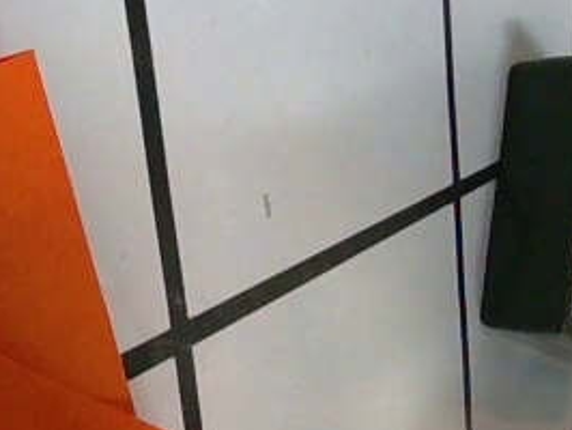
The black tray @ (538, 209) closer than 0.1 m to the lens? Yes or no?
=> no
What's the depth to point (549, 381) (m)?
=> 0.268
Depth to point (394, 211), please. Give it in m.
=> 0.175
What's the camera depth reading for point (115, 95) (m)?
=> 0.107
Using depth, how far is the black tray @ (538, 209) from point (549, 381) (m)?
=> 0.073
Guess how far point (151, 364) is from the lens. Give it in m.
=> 0.113
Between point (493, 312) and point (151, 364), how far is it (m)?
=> 0.123
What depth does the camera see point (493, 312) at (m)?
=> 0.216
